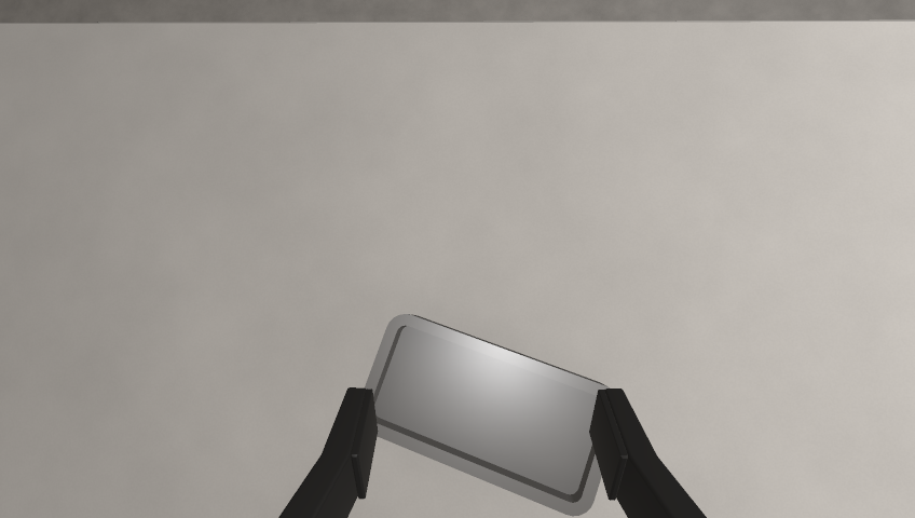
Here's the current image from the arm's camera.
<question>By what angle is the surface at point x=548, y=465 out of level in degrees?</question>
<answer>~0 deg</answer>
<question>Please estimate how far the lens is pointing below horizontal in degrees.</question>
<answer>~80 deg</answer>
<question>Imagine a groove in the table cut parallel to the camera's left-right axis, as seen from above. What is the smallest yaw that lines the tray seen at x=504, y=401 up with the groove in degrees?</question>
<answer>~20 deg</answer>
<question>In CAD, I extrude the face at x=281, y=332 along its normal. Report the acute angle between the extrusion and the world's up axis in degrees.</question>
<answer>~0 deg</answer>
